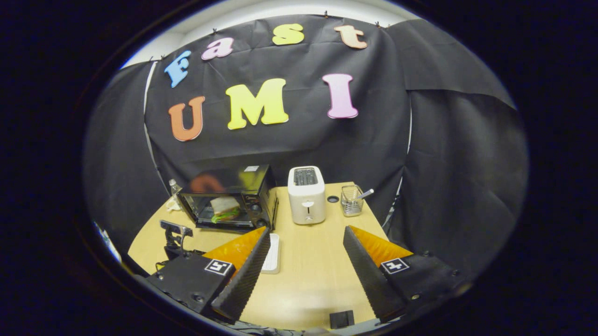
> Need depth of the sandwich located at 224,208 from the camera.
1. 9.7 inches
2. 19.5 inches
2. 19.5 inches
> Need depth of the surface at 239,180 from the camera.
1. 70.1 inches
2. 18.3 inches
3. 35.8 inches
2. 18.3 inches
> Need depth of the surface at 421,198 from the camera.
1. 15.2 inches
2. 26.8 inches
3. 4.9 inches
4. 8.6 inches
2. 26.8 inches
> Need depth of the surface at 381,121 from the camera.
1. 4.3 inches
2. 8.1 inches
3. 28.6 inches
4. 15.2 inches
3. 28.6 inches
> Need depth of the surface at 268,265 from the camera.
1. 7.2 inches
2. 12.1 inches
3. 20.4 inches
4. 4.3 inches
2. 12.1 inches
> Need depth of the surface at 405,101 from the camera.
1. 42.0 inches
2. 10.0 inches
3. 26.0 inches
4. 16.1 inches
3. 26.0 inches
